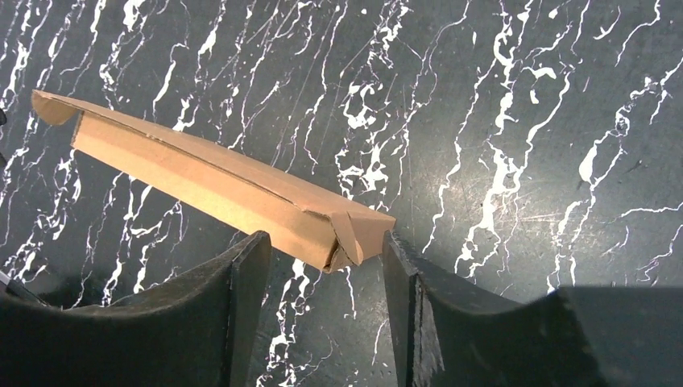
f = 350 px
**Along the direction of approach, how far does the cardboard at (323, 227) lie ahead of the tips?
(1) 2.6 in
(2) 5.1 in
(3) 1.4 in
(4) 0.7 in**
4

